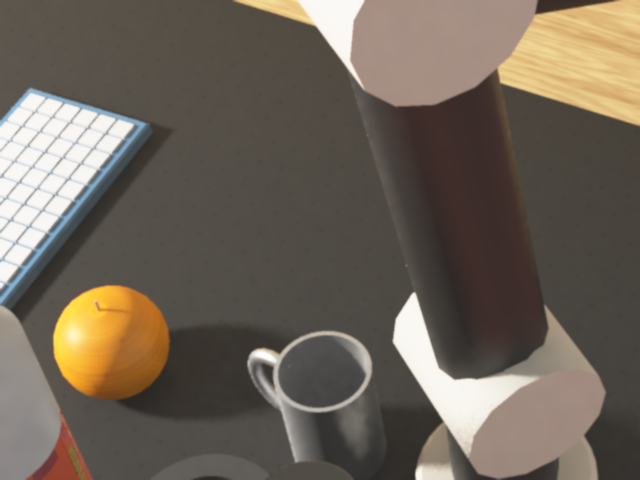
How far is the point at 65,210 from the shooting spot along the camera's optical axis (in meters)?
1.248

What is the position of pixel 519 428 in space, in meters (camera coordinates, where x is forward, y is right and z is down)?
(0.881, 0.115, 0.109)

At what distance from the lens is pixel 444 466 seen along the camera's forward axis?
3.326 ft

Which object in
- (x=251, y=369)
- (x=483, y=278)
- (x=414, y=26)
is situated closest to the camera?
(x=414, y=26)

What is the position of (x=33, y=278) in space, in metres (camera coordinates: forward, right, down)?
(1.218, -0.229, 0.031)

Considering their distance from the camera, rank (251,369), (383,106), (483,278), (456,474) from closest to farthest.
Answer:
(383,106)
(483,278)
(456,474)
(251,369)

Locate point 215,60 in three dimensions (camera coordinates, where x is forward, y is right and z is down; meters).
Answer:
(1.369, -0.094, -0.161)

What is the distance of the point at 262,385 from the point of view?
1072mm

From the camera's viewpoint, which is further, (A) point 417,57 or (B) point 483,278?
(B) point 483,278

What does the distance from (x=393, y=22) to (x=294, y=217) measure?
0.607 metres

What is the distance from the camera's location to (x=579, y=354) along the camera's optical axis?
888 mm

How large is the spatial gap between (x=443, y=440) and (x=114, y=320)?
249mm

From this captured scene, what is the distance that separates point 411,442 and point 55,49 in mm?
558

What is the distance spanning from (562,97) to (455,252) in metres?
0.524

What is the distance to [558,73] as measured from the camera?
4.108 feet

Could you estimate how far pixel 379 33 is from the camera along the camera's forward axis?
629 mm

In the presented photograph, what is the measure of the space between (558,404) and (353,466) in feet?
0.662

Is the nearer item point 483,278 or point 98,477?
point 483,278

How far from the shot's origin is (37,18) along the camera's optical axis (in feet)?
4.736

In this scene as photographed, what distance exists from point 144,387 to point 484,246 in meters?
0.406

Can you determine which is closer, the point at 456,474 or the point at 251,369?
the point at 456,474

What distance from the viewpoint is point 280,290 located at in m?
1.180

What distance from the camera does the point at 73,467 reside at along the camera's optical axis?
3.116ft
